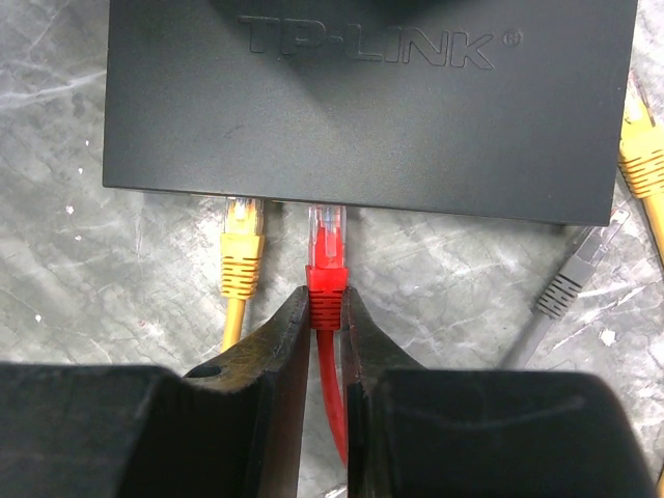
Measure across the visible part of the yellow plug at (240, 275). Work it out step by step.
Real span ≈ 1.2 cm
Edge pixels: (222, 275), (258, 275)
Span in the image = 258 - 222 = 36 px
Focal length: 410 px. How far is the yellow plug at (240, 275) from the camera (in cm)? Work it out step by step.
Distance from the camera = focal length × real span / span in the image = 410 × 1.2 / 36 = 13.7 cm
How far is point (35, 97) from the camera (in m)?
0.151
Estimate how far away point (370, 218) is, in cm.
15.1
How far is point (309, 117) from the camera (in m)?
0.124
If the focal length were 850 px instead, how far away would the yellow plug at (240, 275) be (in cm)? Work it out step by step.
Distance from the camera = focal length × real span / span in the image = 850 × 1.2 / 36 = 28.3 cm
